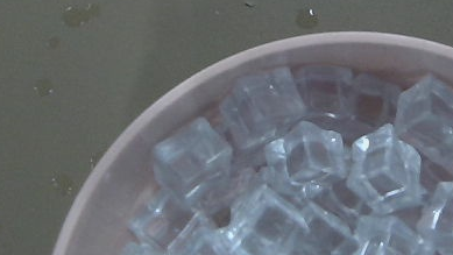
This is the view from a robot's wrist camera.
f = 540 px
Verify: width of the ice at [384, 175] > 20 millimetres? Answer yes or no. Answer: yes
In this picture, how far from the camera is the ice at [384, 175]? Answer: 20.3 centimetres
